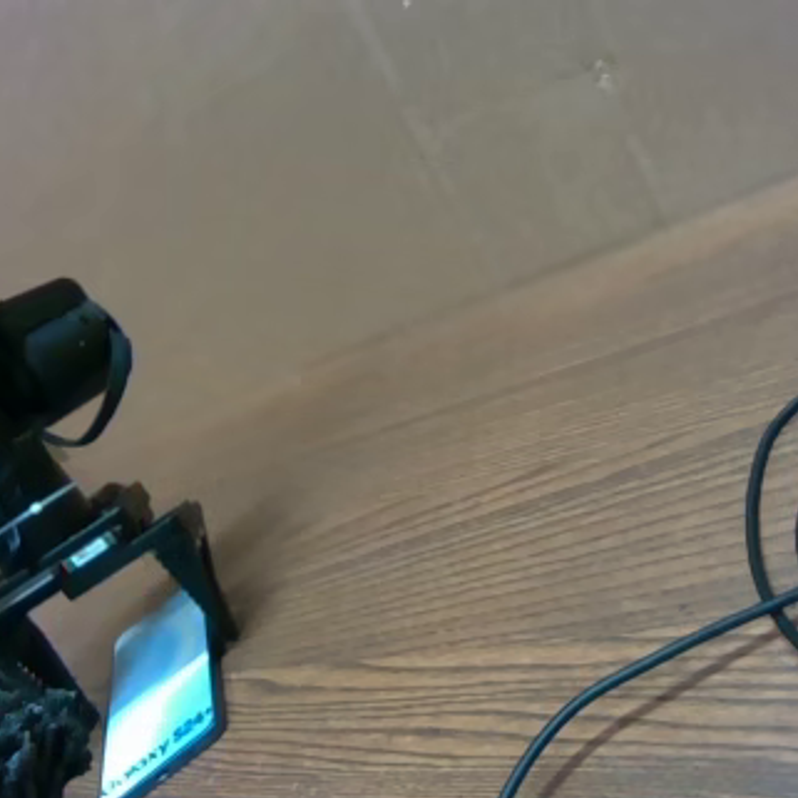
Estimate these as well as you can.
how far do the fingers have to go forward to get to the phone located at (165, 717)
25.7 centimetres

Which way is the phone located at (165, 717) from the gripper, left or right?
left

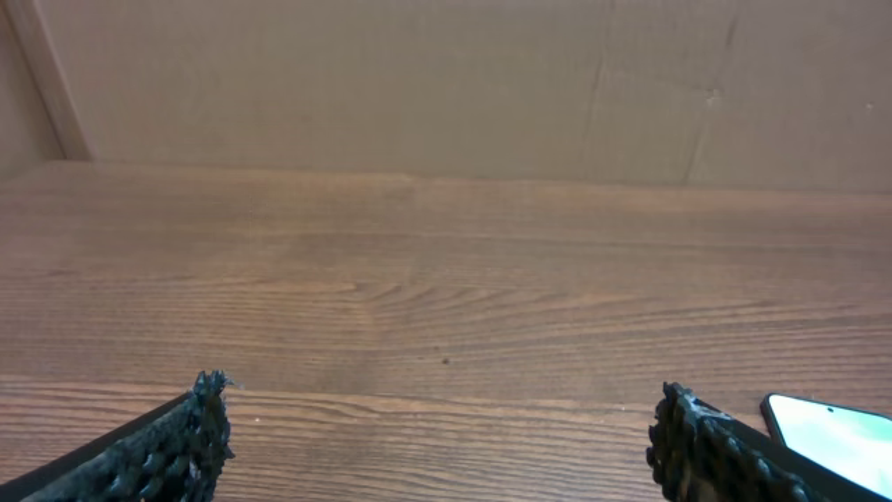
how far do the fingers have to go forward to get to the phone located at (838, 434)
12.9 centimetres

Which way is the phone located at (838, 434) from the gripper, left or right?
right

